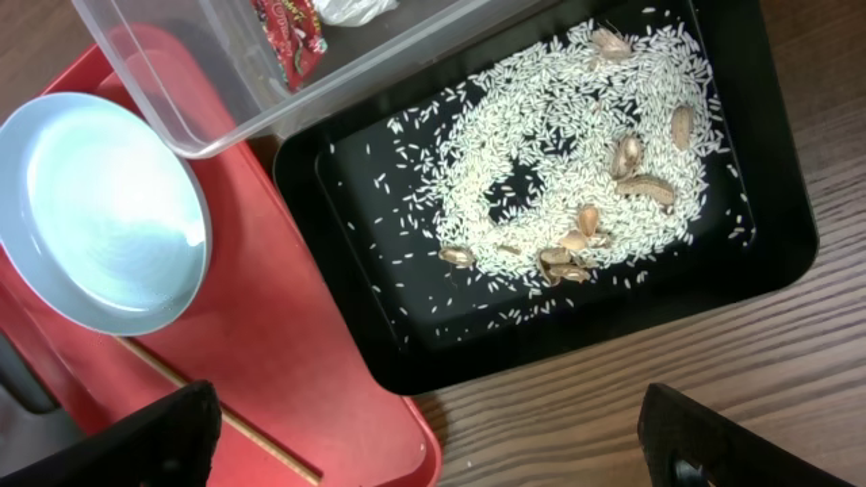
In the gripper's forward direction, the gap from the tips to the chopstick measures 22.3 centimeters.
The lateral move that lines the hand up with the chopstick is 23.5 centimeters left.
The white plate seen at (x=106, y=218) is located 35.9 centimeters from the end effector's fingertips.
